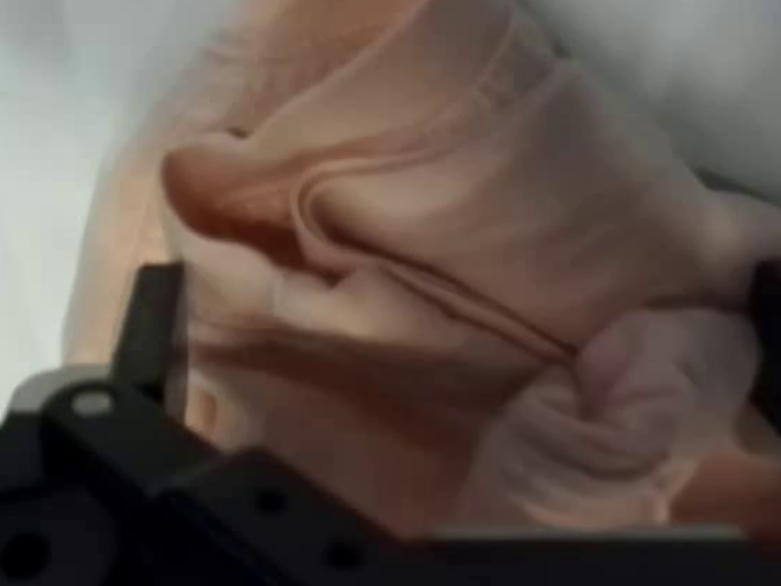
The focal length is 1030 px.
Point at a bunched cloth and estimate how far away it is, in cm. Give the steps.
Location: (514, 207)
Edge pixels: (169, 94), (760, 432)
Size in the image = √((760 − 169)² + (432 − 94)²) = 681 px
Real size ≈ 10.3 cm
Distance = focal length × real size / size in the image = 1030 × 10.3 / 681 = 15.6 cm
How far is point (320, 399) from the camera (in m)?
0.152
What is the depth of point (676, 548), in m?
0.095
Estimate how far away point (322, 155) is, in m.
0.151
